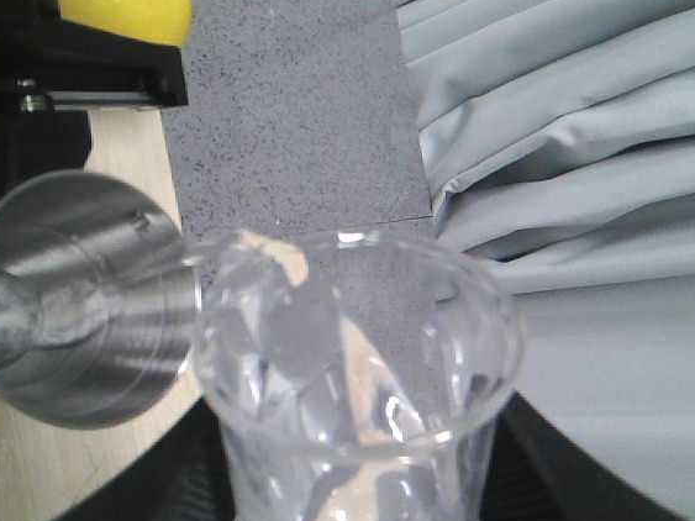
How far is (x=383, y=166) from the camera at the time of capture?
1.695 feet

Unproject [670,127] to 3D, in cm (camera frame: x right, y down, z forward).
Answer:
(24.0, -9.8, 44.5)

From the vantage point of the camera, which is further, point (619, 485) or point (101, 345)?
point (101, 345)

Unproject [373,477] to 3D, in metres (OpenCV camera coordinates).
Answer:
(0.004, 0.037, 0.103)

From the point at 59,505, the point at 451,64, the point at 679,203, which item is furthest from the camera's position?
the point at 451,64

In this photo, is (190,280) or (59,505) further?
(59,505)

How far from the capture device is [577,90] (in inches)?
18.94

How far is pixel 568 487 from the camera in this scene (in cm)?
7.7

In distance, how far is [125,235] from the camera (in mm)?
123

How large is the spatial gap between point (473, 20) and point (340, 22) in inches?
5.02

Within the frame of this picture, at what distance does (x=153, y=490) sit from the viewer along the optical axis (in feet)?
0.258

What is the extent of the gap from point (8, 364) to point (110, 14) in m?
0.156

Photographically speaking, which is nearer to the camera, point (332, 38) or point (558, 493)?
point (558, 493)

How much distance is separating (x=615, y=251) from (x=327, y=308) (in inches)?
15.88

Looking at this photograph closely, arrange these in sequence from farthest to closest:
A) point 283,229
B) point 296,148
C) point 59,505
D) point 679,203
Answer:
point 679,203, point 296,148, point 283,229, point 59,505

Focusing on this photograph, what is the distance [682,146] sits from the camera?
452 millimetres

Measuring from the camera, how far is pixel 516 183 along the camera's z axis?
54.1 cm

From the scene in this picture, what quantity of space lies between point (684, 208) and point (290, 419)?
0.431m

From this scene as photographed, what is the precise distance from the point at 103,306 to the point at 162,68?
84mm

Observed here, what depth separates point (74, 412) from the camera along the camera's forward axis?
0.349 ft

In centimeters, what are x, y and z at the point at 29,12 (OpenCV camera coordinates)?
(-6.2, -4.8, 12.0)

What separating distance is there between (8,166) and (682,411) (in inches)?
20.39

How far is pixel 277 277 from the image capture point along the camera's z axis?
0.545 ft
